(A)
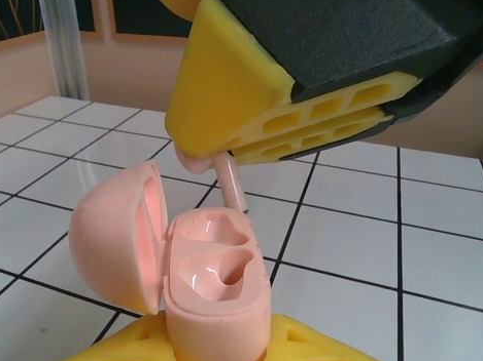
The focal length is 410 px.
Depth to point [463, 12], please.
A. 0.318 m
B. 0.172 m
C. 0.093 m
C. 0.093 m
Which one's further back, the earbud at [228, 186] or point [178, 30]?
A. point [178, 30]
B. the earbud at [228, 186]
A. point [178, 30]
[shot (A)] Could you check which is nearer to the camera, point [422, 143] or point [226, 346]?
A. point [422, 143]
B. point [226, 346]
B. point [226, 346]
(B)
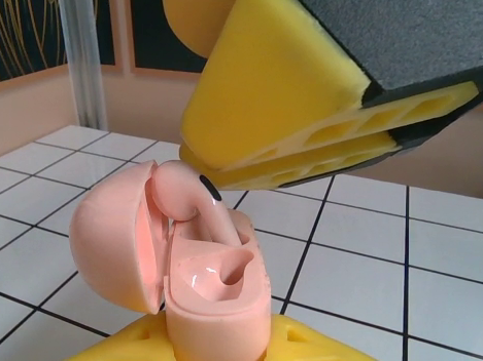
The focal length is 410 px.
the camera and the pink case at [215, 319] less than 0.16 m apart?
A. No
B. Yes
B. Yes
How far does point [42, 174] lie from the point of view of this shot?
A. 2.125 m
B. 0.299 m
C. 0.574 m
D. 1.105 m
C. 0.574 m
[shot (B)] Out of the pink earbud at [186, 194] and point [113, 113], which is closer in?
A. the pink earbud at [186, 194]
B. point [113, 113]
A. the pink earbud at [186, 194]
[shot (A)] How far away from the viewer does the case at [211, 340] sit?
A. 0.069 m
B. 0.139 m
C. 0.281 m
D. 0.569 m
A. 0.069 m
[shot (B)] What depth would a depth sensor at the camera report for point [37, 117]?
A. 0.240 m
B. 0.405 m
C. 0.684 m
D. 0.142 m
C. 0.684 m
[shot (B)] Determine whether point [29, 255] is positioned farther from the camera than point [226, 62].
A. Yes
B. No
A. Yes
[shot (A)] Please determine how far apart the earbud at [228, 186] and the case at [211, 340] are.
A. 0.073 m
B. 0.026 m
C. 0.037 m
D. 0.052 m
D. 0.052 m
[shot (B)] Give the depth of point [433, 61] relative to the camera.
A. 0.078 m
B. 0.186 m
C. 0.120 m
A. 0.078 m
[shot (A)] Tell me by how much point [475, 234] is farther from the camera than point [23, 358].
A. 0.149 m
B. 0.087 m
A. 0.149 m
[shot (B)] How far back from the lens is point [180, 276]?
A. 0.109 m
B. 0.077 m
B. 0.077 m
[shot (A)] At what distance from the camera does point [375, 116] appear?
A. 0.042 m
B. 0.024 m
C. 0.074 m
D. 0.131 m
D. 0.131 m
